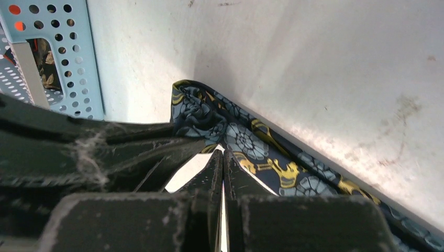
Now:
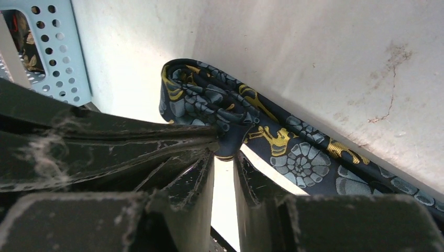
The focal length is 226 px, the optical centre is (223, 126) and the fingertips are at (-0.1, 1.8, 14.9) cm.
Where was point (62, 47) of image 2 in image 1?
[79, 70]
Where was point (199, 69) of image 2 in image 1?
[214, 98]
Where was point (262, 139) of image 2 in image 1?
[271, 171]
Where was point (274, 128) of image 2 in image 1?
[283, 162]
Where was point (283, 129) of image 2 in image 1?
[292, 163]
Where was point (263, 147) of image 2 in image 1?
[271, 179]
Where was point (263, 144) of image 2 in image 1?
[272, 175]
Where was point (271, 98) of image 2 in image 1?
[283, 134]
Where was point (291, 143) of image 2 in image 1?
[300, 176]
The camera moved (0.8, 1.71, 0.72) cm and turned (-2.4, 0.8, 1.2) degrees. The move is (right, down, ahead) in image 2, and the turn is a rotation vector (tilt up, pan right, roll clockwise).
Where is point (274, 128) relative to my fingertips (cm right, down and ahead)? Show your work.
Same point in image 1: (283, 162)
Lens distortion: small
With the camera's turn undone = (283, 162) rotated by (2.4, -0.8, -1.2) degrees = (280, 151)
Shift in y = 151 − 128 = 23 px
Pixels from centre = 151 − 126 = 25 px
Depth = (focal length × move down − pixels from centre × move ahead) / shift = (226 × 1.71 − 25 × 0.72) / 23 = (386.46 − 18) / 23 = 368.46 / 23 = 16.0 cm
Right of the camera = (x − centre x) × depth / focal length = (274 − 223) × 16.0 / 226 = 3.6 cm
Down from the camera = (y − centre y) × depth / focal length = (128 − 126) × 16.0 / 226 = 0.1 cm
From the fingertips = (right, down, depth) − fingertips = (3.6, 0.1, 16.0) − (-0.1, 1.8, 14.9) = (3.7, -1.7, 1.1) cm
Would the fingertips close on that exact spot? no
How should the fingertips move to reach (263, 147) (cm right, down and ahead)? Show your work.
Same point in image 1: (271, 179)
Lens distortion: small
With the camera's turn undone = (271, 179) rotated by (2.4, -0.8, -1.2) degrees = (268, 168)
Shift in y = 168 − 147 = 21 px
Pixels from centre = 168 − 126 = 42 px
Depth = (focal length × move down − pixels from centre × move ahead) / shift = (226 × 1.71 − 42 × 0.72) / 21 = (386.46 − 30.24) / 21 = 356.22 / 21 = 17.0 cm
Right of the camera = (x − centre x) × depth / focal length = (263 − 223) × 17.0 / 226 = 3.0 cm
Down from the camera = (y − centre y) × depth / focal length = (147 − 126) × 17.0 / 226 = 1.6 cm
From the fingertips = (right, down, depth) − fingertips = (3.0, 1.6, 17.0) − (-0.1, 1.8, 14.9) = (3.1, -0.2, 2.1) cm
Would the fingertips close on that exact spot? maybe
